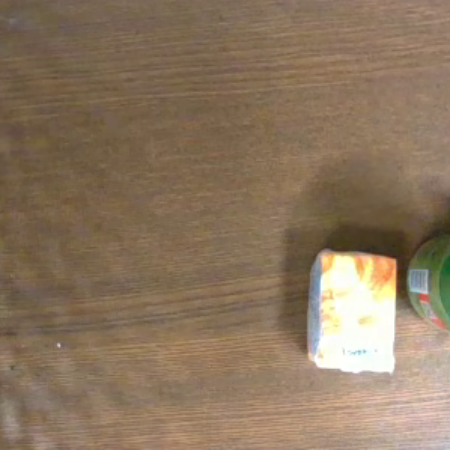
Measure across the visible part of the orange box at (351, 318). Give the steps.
Actual size ≈ 7.7 cm
Opposite edges: (350, 372), (353, 252)
Size in the image = √((353 - 350)² + (372 - 252)²) = 120 px
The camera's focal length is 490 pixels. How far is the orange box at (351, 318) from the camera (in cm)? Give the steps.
Depth = focal length × actual size / size in the image = 490 × 7.7 / 120 = 31.4 cm
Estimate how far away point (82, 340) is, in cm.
35.2
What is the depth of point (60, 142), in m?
0.378
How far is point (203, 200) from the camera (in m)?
0.366
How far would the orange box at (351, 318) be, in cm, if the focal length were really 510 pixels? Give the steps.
Depth = focal length × actual size / size in the image = 510 × 7.7 / 120 = 32.7 cm
